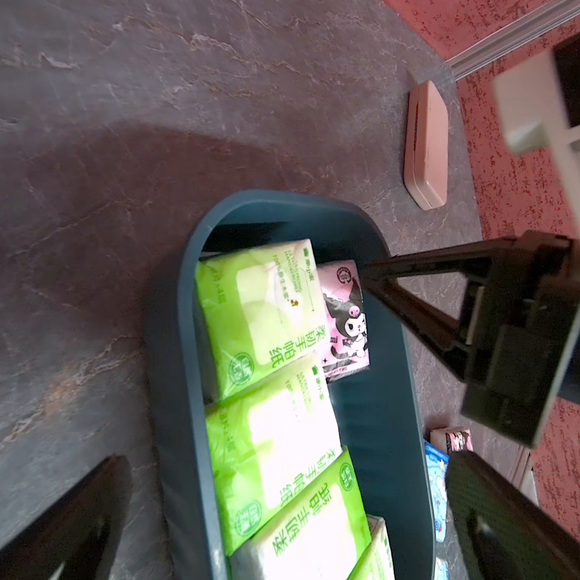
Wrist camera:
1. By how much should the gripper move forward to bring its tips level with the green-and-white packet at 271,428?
3.9 cm.
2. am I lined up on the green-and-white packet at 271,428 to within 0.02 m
Nope.
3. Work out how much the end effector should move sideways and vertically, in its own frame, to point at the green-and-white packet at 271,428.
0.8 cm to the left, 3.0 cm down.
